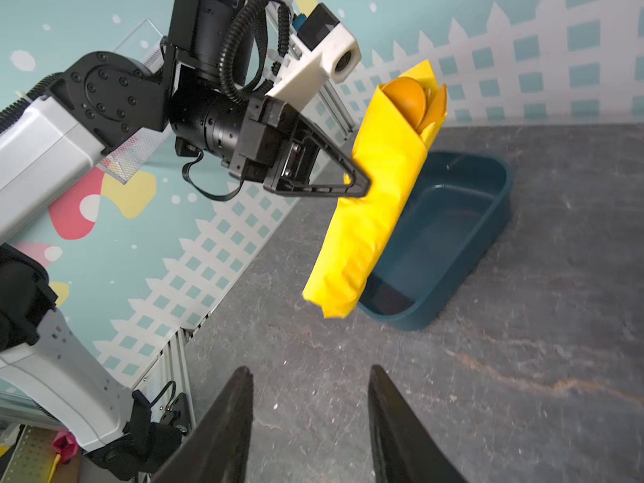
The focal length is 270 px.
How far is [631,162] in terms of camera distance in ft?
1.03

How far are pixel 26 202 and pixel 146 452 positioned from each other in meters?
0.38

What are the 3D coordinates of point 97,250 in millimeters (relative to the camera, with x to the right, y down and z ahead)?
(-505, 18, 585)

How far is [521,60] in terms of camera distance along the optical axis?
1.299 ft

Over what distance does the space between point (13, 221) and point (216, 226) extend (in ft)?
1.59

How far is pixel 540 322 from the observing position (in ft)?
0.94

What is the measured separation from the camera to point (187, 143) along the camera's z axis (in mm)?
276

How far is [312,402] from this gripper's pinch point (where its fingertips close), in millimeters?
332

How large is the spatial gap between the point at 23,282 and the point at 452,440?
459 millimetres

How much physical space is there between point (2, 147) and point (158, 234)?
466 mm

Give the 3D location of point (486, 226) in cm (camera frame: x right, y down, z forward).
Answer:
(18.5, -1.7, 31.3)

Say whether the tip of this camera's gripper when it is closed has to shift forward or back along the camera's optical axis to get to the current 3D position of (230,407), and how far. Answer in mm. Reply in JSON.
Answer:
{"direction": "back", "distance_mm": 22}

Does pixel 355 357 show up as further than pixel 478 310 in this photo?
Yes

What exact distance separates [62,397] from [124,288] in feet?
1.23

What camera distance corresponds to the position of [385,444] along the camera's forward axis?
0.07 m

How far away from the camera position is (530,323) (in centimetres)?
29.0

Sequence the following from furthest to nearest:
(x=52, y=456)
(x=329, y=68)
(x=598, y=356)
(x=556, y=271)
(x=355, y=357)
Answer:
(x=52, y=456) → (x=355, y=357) → (x=556, y=271) → (x=598, y=356) → (x=329, y=68)

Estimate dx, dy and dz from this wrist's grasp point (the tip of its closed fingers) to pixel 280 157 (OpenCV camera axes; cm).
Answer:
(-3.0, -11.4, 13.0)

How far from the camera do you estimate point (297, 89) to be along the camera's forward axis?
0.23 m

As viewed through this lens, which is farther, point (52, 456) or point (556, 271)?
point (52, 456)

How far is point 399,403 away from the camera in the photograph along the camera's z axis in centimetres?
7.7

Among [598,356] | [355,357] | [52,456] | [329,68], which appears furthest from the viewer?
[52,456]

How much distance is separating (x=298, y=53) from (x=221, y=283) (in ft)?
2.15

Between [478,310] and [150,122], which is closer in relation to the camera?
[150,122]

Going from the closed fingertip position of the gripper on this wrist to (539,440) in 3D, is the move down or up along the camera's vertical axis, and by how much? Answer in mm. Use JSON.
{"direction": "down", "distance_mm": 111}

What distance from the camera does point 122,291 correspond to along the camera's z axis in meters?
0.64

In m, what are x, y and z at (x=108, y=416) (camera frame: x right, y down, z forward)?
(-0.280, 0.214, 0.350)
